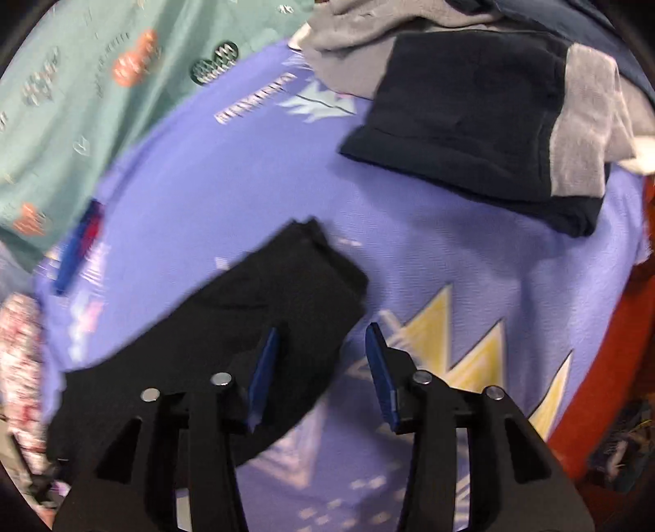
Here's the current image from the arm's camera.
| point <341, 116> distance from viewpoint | 27.4cm |
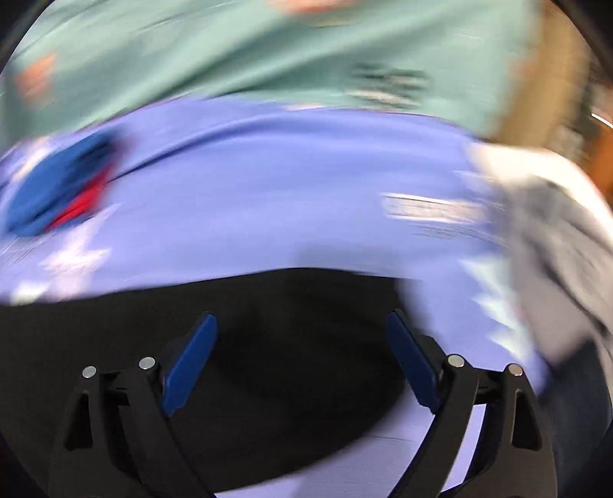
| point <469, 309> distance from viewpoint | 20.9cm |
